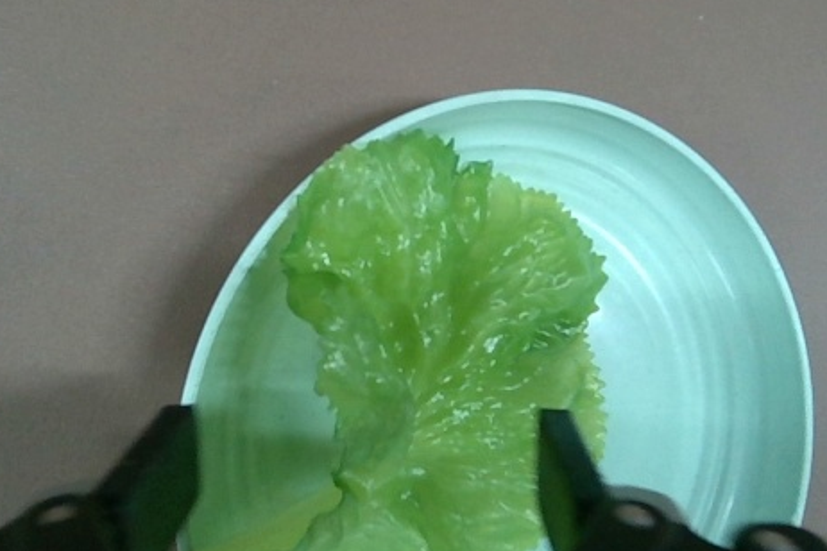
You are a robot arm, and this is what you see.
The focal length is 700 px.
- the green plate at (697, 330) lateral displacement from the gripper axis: Right: 11 cm.
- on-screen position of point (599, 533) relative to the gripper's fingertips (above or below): Below.
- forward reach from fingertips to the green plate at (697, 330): 7 cm.
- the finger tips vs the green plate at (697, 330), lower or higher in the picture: Lower.
